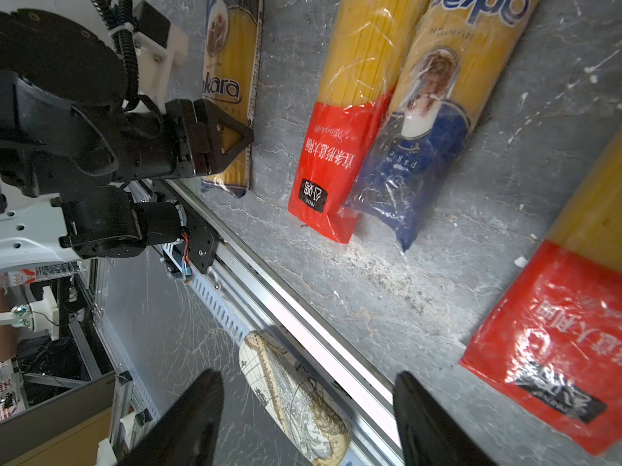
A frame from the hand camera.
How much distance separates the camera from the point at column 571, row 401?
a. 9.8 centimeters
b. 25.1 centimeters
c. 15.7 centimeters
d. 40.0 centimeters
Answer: c. 15.7 centimeters
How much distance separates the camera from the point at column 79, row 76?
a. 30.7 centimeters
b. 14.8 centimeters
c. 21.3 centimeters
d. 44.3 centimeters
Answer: b. 14.8 centimeters
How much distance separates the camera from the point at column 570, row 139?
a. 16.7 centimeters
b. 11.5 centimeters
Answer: a. 16.7 centimeters
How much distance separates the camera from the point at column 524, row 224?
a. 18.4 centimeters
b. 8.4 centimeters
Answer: a. 18.4 centimeters
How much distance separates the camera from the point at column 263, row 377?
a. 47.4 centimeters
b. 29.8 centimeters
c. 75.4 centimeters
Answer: b. 29.8 centimeters
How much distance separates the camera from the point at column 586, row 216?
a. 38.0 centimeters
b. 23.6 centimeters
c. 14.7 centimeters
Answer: c. 14.7 centimeters
